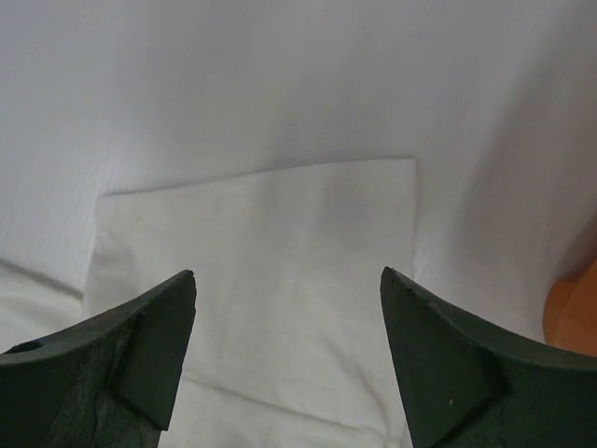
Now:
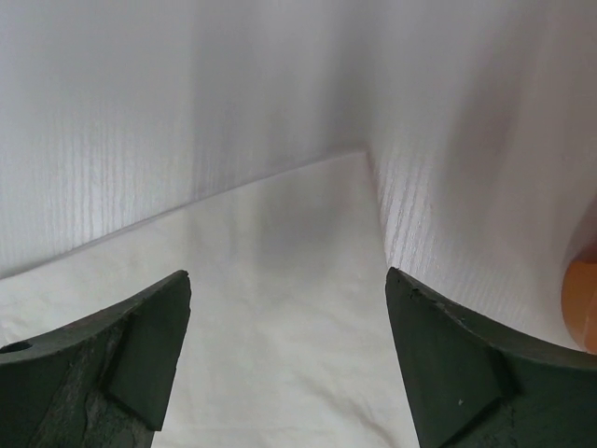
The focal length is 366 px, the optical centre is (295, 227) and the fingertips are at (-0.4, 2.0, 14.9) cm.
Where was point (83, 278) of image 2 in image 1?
[174, 209]
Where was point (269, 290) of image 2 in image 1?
[314, 253]
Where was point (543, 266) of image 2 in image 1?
[534, 281]
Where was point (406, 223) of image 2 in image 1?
[434, 224]
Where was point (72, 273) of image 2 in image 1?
[168, 203]
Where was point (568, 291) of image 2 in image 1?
[550, 302]
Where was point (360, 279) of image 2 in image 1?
[389, 260]
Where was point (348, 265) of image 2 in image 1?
[382, 246]
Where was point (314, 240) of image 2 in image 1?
[361, 220]
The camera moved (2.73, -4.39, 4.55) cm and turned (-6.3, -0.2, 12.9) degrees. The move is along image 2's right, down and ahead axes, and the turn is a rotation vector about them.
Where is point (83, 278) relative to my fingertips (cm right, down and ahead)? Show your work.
In image 1: (174, 209)
Lens distortion: small
Without the rotation = (174, 209) rotated by (6.3, 0.2, -12.9) degrees = (169, 196)
Parallax in x = 169 - 83 = 86 px
Pixels from centre = 169 - 295 = -126 px
Depth = (focal length · move right - pixels from centre · move ahead) / parallax = (366 · 2.73 - (-126) · 4.55) / 86 = (999.18 - (-573.3)) / 86 = 1572.48 / 86 = 18.3 cm
Right of the camera = (x - centre x) · depth / focal length = (83 - 295) · 18.3 / 366 = -10.6 cm
Down from the camera = (y - centre y) · depth / focal length = (278 - 227) · 18.3 / 366 = 2.6 cm
From the fingertips = (right, down, depth) - fingertips = (-10.6, 2.6, 18.3) - (-0.4, 2.0, 14.9) = (-10.2, 0.6, 3.4) cm
Between the fingers? no
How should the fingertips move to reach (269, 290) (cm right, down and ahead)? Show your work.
In image 1: (314, 253)
Lens distortion: small
Without the rotation = (314, 253) rotated by (6.3, 0.2, -12.9) degrees = (316, 208)
Parallax in y = 208 - 290 = -82 px
Pixels from centre = 208 - 227 = -19 px
Depth = (focal length · move down - pixels from centre · move ahead) / parallax = (366 · (-4.39) - (-19) · 4.55) / (-82) = (-1606.74 - (-86.45)) / (-82) = -1520.29 / (-82) = 18.5 cm
Right of the camera = (x - centre x) · depth / focal length = (269 - 295) · 18.5 / 366 = -1.3 cm
Down from the camera = (y - centre y) · depth / focal length = (290 - 227) · 18.5 / 366 = 3.2 cm
From the fingertips = (right, down, depth) - fingertips = (-1.3, 3.2, 18.5) - (-0.4, 2.0, 14.9) = (-0.9, 1.2, 3.6) cm
Between the fingers? no
